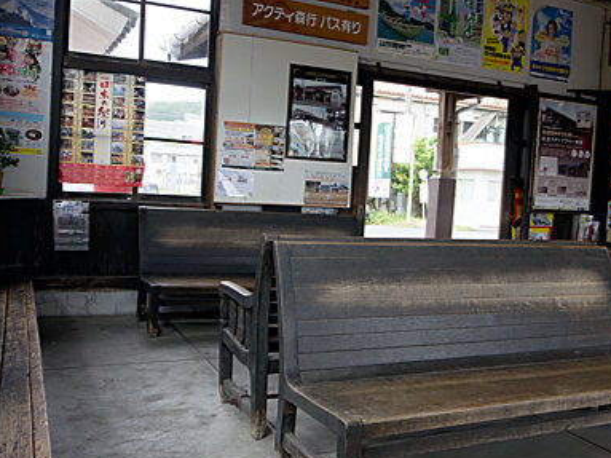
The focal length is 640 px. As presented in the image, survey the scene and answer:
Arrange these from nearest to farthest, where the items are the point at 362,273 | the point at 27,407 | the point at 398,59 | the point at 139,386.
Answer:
the point at 27,407 < the point at 362,273 < the point at 139,386 < the point at 398,59

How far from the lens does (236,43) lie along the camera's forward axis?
5137mm

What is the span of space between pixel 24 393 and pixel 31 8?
340cm

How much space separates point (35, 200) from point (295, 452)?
3285 mm

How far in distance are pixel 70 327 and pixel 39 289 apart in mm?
513

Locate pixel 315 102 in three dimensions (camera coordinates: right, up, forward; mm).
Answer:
(87, 1085, 5471)

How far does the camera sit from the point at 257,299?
263cm

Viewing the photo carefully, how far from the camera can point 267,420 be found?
2.78 meters

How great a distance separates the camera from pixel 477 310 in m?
2.65

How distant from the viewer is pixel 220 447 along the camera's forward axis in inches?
101

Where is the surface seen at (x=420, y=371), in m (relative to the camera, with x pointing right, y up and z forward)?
(0.45, -0.55, 2.47)

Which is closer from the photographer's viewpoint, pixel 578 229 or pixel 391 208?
pixel 578 229

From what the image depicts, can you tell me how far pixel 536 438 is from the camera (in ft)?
9.24

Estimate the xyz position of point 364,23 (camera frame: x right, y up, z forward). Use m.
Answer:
(0.53, 1.84, 5.66)

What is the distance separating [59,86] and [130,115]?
1.72 feet

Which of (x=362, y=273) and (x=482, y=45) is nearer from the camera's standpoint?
(x=362, y=273)

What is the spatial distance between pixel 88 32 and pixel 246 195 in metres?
1.71

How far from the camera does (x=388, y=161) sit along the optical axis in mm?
13472

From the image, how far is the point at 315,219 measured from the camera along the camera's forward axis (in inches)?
206

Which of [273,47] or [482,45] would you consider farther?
[482,45]

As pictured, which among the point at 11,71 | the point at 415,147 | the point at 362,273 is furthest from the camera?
the point at 415,147

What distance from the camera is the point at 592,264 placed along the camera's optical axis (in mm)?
2992

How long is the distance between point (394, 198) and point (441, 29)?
45.1 feet
